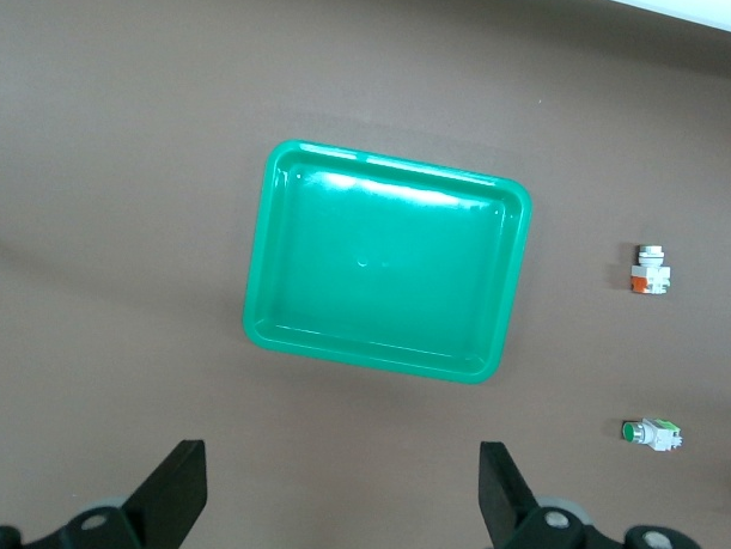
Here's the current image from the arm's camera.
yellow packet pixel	yellow packet not visible
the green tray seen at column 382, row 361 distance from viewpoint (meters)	0.593
